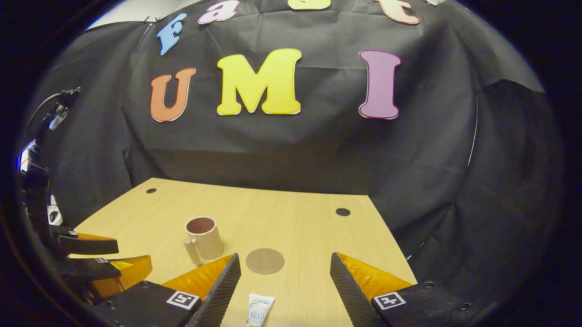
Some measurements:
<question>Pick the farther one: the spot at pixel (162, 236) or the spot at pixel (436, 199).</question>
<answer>The spot at pixel (436, 199)</answer>
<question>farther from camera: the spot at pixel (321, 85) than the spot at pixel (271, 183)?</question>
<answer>No</answer>
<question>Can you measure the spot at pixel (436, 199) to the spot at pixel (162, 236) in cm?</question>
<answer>101 centimetres</answer>
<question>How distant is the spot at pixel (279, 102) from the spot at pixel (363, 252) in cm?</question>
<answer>63 centimetres</answer>
